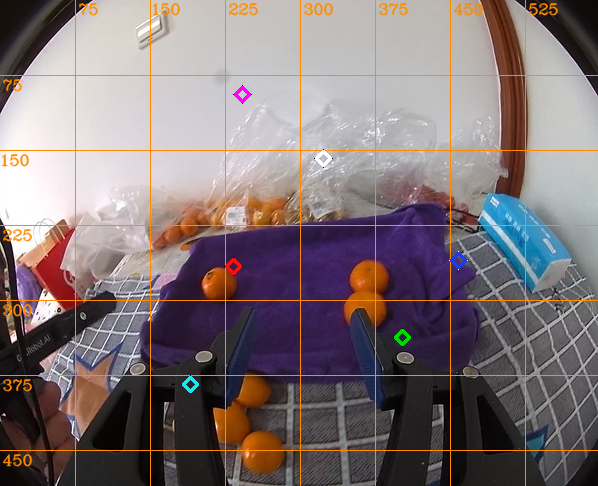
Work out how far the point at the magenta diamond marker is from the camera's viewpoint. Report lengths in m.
roughly 0.360 m

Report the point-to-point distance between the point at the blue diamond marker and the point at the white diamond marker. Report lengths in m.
roughly 0.250 m

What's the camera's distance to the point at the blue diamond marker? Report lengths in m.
roughly 0.205 m

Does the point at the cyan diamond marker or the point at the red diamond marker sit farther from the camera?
the point at the red diamond marker

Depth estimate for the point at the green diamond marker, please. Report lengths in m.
roughly 0.194 m

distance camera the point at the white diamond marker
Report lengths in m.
roughly 0.345 m

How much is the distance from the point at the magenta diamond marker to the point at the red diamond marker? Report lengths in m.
roughly 0.332 m

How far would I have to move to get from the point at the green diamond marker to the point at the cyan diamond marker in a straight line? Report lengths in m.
roughly 0.191 m

